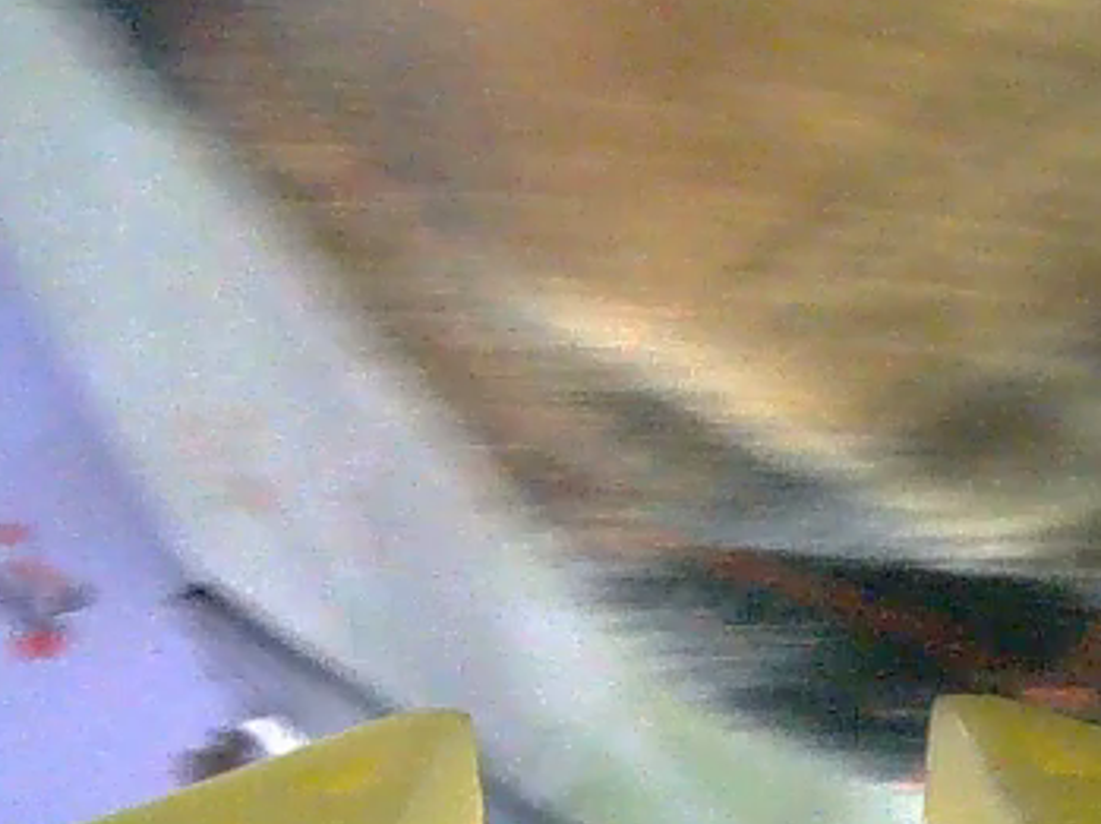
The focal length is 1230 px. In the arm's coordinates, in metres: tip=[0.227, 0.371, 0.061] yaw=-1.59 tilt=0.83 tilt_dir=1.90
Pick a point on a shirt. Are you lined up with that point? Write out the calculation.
Shirt: pixel (922, 58)
Where the gripper would land if lowered straight down: (998, 482)
Gap right in the image ≈ -0.015 m
Gap up in the image ≈ 0.038 m
Image right, in the arm's axes = (cos(yaw), sin(yaw)) = (cos(-1.59), sin(-1.59)) = (-0.019, -1.000)
Image up, in the arm's axes = (-sin(yaw), cos(yaw)) = (1.000, -0.019)
Move = gap right * image right + gap up * image up = -0.015 * (-0.019, -1.000) + 0.038 * (1.000, -0.019) = (0.038, 0.014) m
New position = tip + move = (0.227, 0.371) + (0.038, 0.014) = (0.265, 0.385) m
Length of the move = sqrt(0.038^2 + 0.014^2) = 0.040 m
Lined up (within 0.02 m)? 0.040 >= 0.02, so no
